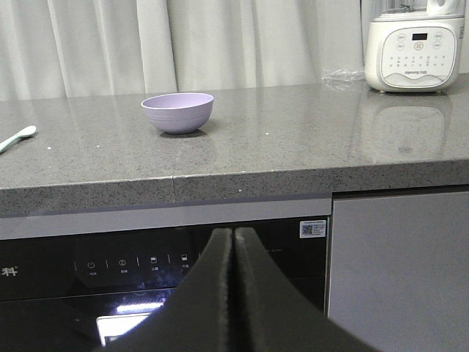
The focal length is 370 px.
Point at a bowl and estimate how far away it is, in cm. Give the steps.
Position in the image: (176, 113)
Edges: (146, 115), (211, 111)
Span in pixels = sqrt((211 - 146)^2 + (115 - 111)^2) = 65 px
True span ≈ 11.3 cm
Distance from the camera = focal length * true span / span in pixels = 370 * 11.3 / 65 = 64.3 cm
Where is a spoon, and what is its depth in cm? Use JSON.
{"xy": [28, 131], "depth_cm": 70.8}
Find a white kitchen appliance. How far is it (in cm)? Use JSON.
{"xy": [415, 36], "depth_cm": 80.6}
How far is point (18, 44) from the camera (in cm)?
102.9
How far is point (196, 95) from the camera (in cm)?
73.2
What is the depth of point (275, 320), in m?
0.071
